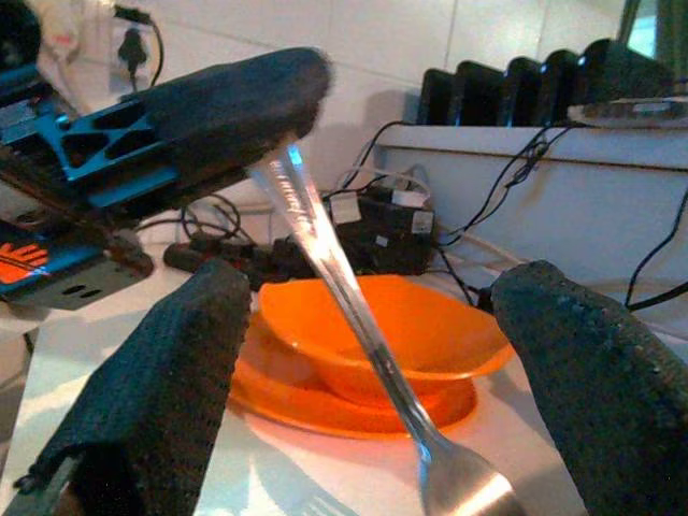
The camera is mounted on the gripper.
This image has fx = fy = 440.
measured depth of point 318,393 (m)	0.320
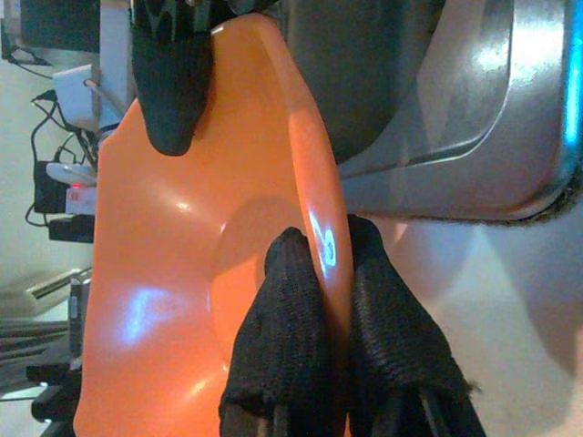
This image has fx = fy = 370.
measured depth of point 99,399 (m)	0.207
